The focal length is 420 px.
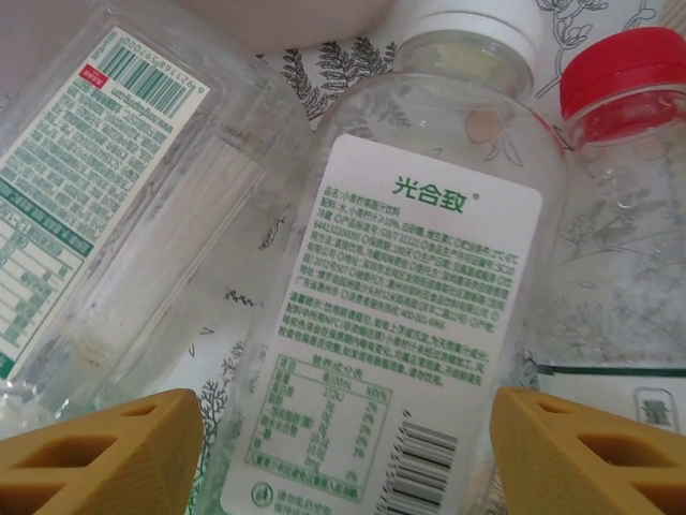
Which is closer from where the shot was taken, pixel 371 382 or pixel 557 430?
pixel 557 430

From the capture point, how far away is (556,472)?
68 mm

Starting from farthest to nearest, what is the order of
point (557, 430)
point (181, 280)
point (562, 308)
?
point (562, 308) → point (181, 280) → point (557, 430)

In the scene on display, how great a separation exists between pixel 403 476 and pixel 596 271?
0.312ft

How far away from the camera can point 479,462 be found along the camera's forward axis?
3.76 inches

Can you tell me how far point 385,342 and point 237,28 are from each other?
0.107 meters

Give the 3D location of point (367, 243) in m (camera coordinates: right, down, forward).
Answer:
(0.006, -0.003, 0.102)

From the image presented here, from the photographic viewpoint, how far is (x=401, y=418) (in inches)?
3.80

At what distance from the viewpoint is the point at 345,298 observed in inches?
3.96

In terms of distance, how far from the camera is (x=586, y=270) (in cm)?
14.0

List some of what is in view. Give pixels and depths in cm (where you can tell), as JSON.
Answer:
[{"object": "red-capped bottle", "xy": [616, 215], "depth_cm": 14.2}, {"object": "white-capped clear bottle", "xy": [418, 323]}]

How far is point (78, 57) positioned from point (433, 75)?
84 millimetres

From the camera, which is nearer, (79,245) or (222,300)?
(79,245)

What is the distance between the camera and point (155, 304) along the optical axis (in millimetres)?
91

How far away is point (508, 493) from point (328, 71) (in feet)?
0.446

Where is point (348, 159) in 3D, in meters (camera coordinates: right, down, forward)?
(0.001, -0.024, 0.103)

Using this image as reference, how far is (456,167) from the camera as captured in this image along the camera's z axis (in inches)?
4.02

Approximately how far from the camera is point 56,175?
8.5 cm
